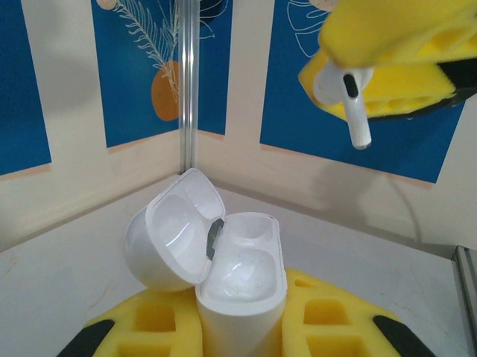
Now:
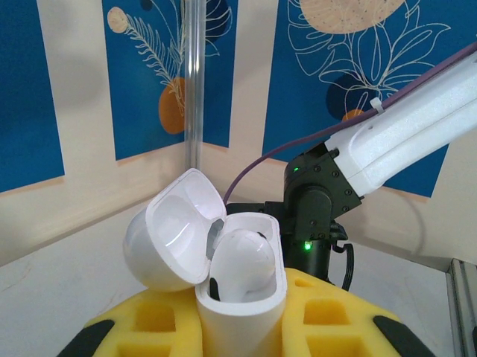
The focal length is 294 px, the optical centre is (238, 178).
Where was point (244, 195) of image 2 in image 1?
[241, 185]
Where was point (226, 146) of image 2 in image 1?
[223, 133]
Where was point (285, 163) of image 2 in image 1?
[284, 150]
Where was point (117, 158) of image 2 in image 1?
[108, 146]
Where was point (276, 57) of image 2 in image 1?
[274, 38]
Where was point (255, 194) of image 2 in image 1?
[252, 183]
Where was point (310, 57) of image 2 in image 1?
[311, 38]
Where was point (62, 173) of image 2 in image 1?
[49, 160]
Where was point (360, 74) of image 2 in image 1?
hidden
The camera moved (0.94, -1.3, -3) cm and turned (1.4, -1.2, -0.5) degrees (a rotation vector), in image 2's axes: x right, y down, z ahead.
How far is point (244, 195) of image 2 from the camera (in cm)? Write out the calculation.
Same point in image 1: (241, 185)
Lens distortion: small
Corrected for the turn = (241, 185) rotated by (-1.4, 1.2, 0.5) degrees = (247, 192)
Parallax in x = 247 - 244 = 3 px, too small to triangulate
Depth ≈ 90.0 cm
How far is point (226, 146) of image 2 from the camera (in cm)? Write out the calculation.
Same point in image 1: (223, 133)
Lens distortion: small
Corrected for the turn = (223, 133) rotated by (-1.4, 1.2, 0.5) degrees = (230, 140)
Parallax in y = 140 - 146 = -6 px, too small to triangulate
Depth ≈ 88.1 cm
